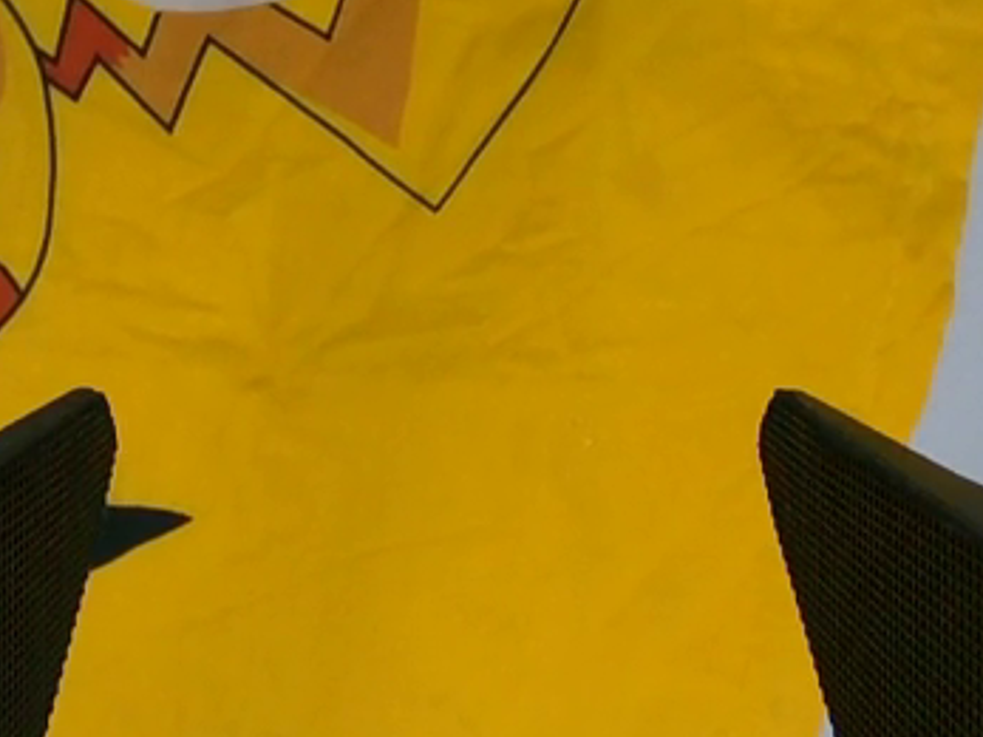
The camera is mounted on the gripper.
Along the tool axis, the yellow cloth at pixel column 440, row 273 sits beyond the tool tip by 6 inches.
